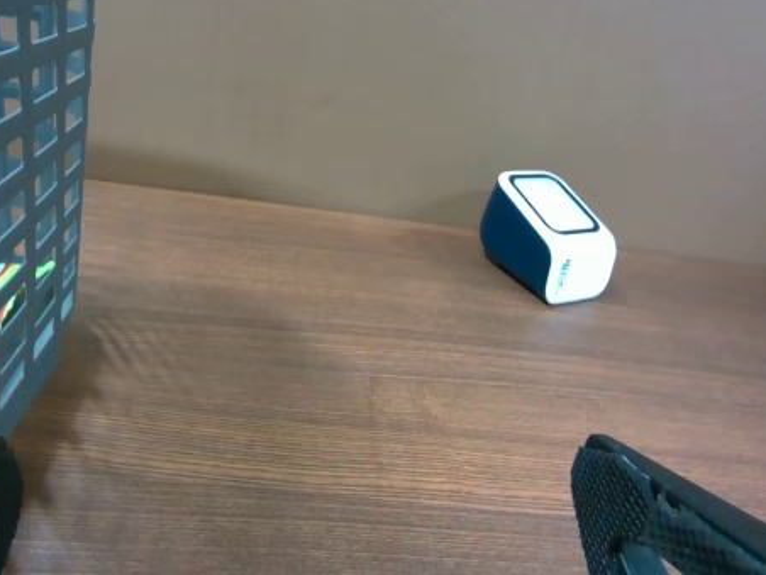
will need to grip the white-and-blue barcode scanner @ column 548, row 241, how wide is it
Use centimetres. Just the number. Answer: 13.6
